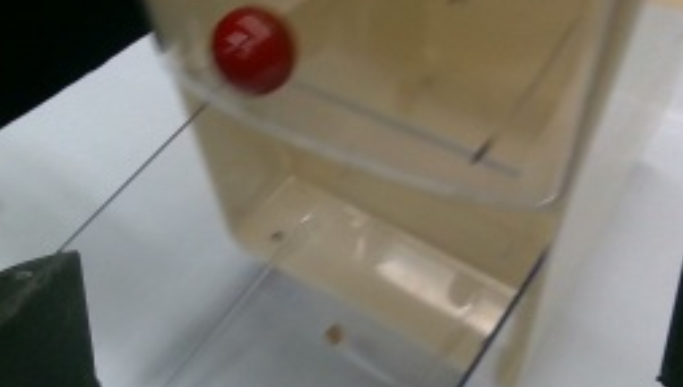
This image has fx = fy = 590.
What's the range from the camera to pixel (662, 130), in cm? 28.9
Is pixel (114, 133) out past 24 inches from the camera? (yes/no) No.
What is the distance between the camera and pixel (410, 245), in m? 0.245
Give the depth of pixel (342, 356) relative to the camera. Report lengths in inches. 8.7
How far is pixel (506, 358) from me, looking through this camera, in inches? 7.6
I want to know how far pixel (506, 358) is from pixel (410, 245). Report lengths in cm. 6.7
